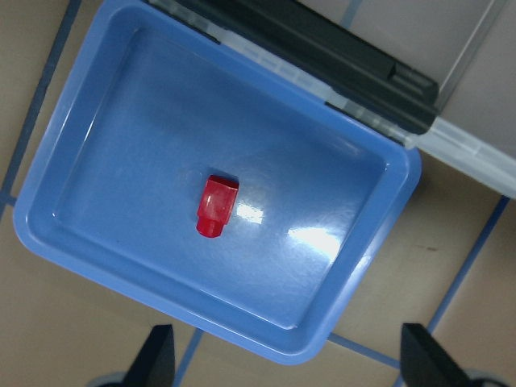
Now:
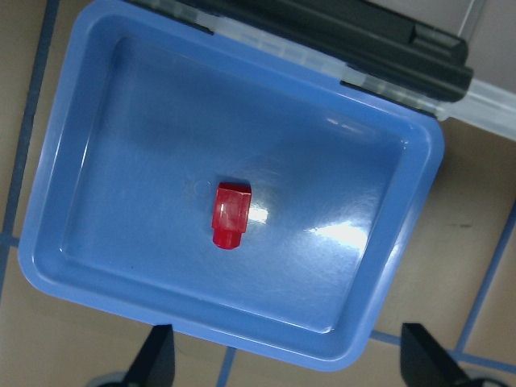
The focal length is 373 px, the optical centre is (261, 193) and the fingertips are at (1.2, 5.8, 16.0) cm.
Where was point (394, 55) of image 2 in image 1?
[372, 86]
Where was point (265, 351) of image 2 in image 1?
[231, 338]
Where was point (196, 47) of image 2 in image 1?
[207, 47]
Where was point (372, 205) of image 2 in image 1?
[349, 217]
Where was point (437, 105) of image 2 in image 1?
[406, 135]
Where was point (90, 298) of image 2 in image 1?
[74, 264]
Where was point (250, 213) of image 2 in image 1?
[234, 207]
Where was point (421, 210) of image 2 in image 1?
[391, 228]
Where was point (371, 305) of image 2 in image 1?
[333, 309]
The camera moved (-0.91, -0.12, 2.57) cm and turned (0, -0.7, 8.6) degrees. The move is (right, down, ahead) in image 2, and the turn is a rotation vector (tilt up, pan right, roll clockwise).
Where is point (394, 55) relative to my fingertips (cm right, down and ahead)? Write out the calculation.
Match in image 1: (372, 86)
Lens distortion: small
Without the rotation = (372, 86) rotated by (0, 0.7, -8.6) degrees = (360, 70)
Parallax in x = 360 - 394 = -34 px
Pixels from centre = 360 - 261 = 99 px
Depth = (focal length × move right - pixels from centre × move ahead) / parallax = (373 × (-0.91) - 99 × 2.57) / (-34) = (-339.43 - 254.43) / (-34) = -593.86 / (-34) = 17.5 cm
Right of the camera = (x - centre x) × depth / focal length = (394 - 261) × 17.5 / 373 = 6.2 cm
Down from the camera = (y - centre y) × depth / focal length = (55 - 193) × 17.5 / 373 = -6.5 cm
Offset = (right, down, depth) - fingertips = (6.2, -6.5, 17.5) - (1.2, 5.8, 16.0) = (5.0, -12.3, 1.5) cm
Is that point where the fingertips would close? no
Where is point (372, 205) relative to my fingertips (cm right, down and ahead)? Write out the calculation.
Match in image 1: (349, 217)
Lens distortion: small
Without the rotation = (349, 217) rotated by (0, 0.7, -8.6) degrees = (356, 203)
Parallax in x = 356 - 372 = -16 px
Pixels from centre = 356 - 261 = 95 px
Depth = (focal length × move right - pixels from centre × move ahead) / parallax = (373 × (-0.91) - 95 × 2.57) / (-16) = (-339.43 - 244.15) / (-16) = -583.58 / (-16) = 36.5 cm
Right of the camera = (x - centre x) × depth / focal length = (372 - 261) × 36.5 / 373 = 10.9 cm
Down from the camera = (y - centre y) × depth / focal length = (205 - 193) × 36.5 / 373 = 1.2 cm
Offset = (right, down, depth) - fingertips = (10.9, 1.2, 36.5) - (1.2, 5.8, 16.0) = (9.7, -4.6, 20.5) cm
Is that point where the fingertips would close? no
